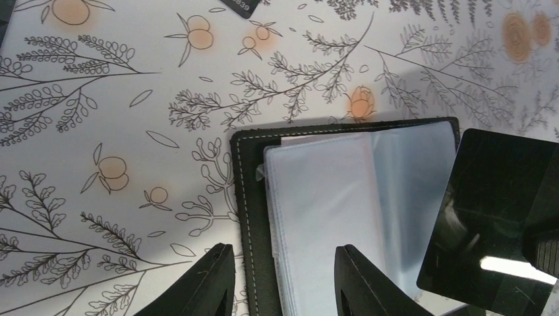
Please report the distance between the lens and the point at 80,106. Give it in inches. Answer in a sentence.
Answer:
The distance between the lens and the point at 80,106 is 4.2 in.
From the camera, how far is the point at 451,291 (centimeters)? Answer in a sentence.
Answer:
From the viewpoint of this photo, the point at 451,291 is 14.3 cm away.
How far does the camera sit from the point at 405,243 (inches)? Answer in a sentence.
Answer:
The camera is separated from the point at 405,243 by 6.4 in.
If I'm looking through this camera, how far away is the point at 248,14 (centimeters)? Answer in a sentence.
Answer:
From where the picture was taken, the point at 248,14 is about 13.5 cm away.
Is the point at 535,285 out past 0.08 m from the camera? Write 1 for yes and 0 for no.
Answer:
1
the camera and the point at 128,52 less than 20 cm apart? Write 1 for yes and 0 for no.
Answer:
1
